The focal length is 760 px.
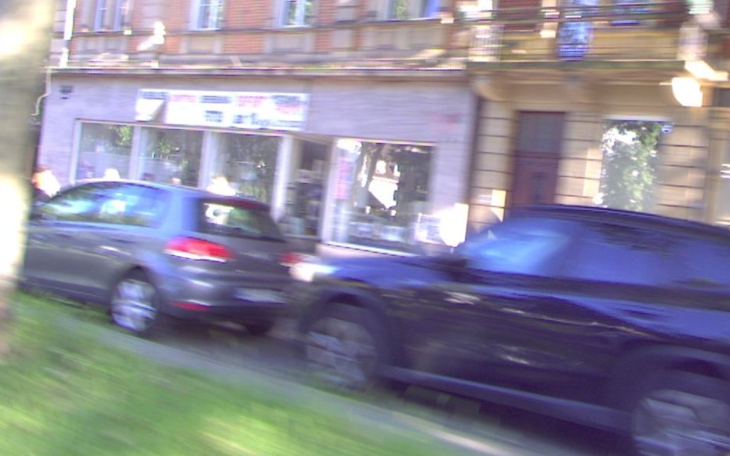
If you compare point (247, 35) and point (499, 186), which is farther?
point (247, 35)

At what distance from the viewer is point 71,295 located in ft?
26.7

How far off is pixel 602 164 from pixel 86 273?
884 centimetres

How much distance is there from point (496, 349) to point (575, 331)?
57cm

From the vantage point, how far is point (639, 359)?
4559 millimetres

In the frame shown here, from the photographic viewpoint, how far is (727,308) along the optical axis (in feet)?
13.9

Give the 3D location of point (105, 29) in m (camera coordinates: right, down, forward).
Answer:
(-7.07, -5.33, 22.80)

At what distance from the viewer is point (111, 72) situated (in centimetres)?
2177

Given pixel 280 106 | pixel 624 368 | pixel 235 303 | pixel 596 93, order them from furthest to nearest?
pixel 280 106
pixel 596 93
pixel 235 303
pixel 624 368

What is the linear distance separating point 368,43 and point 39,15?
11465 millimetres

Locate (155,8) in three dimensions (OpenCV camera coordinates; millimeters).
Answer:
(-5372, -5554, 21331)

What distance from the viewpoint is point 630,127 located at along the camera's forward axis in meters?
13.1

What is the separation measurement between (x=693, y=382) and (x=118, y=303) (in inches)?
212

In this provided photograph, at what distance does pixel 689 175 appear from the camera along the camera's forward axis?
12.0 metres

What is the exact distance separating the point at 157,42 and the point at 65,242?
1400cm

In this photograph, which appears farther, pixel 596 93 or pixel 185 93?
pixel 185 93

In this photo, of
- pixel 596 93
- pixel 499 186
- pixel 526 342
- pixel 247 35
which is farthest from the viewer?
pixel 247 35

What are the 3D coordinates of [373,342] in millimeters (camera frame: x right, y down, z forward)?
(81, 828, 5776)

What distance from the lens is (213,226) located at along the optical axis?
300 inches

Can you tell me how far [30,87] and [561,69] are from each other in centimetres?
911

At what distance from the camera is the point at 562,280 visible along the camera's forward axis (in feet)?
16.4

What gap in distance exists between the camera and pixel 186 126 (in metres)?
20.3

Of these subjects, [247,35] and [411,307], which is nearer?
[411,307]
